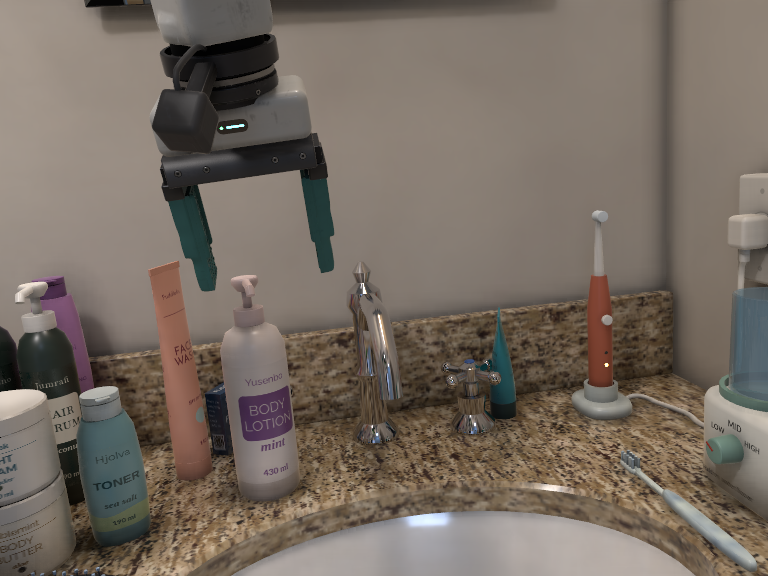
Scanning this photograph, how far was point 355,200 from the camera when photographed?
766 mm

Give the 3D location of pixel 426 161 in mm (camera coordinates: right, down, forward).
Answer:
(53, -157, 772)

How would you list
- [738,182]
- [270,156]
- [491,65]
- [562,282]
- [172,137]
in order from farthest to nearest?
[562,282] > [491,65] > [738,182] > [270,156] > [172,137]

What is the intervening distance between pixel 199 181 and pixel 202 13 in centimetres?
10.2

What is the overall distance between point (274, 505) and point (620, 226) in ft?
1.836

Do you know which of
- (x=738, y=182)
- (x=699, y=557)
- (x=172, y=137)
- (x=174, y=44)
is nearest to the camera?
(x=172, y=137)

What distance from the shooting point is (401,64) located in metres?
0.747

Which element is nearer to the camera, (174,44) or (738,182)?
(174,44)

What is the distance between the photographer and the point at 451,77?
2.489ft

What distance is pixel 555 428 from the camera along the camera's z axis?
714mm

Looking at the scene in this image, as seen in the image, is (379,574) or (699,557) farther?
(379,574)

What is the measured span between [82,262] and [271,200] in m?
0.232

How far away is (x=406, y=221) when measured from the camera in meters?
0.781

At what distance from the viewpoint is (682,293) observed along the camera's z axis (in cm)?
81.8

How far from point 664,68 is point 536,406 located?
463 millimetres

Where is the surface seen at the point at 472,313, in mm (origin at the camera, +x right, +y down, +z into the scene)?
(115, 33, 806)

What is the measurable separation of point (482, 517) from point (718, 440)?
228 mm

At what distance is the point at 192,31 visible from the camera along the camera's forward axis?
1.103ft

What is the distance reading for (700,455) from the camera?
0.625 metres

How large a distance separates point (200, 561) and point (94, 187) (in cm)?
43.6

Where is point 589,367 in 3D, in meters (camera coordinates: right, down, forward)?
(0.246, 0.095, 0.744)

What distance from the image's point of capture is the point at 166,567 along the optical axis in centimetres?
51.4
